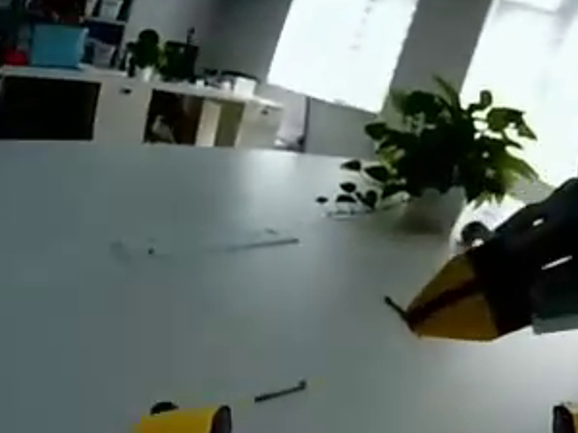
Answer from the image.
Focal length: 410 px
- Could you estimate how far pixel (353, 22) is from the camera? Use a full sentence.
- The camera depth at pixel (353, 22) is 342.9 centimetres.
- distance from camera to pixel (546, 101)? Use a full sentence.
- The distance from the camera to pixel (546, 101) is 210.5 centimetres.
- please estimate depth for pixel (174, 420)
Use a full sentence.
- From the viewpoint of this photo, pixel (174, 420) is 9.8 centimetres away.
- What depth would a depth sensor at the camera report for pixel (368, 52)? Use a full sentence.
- Pixel (368, 52) has a depth from the camera of 329.0 centimetres.
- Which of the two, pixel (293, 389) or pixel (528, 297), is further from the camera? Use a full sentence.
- Of pixel (293, 389) and pixel (528, 297), the one sitting further away is pixel (293, 389).
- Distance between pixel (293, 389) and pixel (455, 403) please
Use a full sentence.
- Between pixel (293, 389) and pixel (455, 403), the distance is 16.3 centimetres.
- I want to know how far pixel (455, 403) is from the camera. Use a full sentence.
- The range from the camera to pixel (455, 403) is 35.2 centimetres.
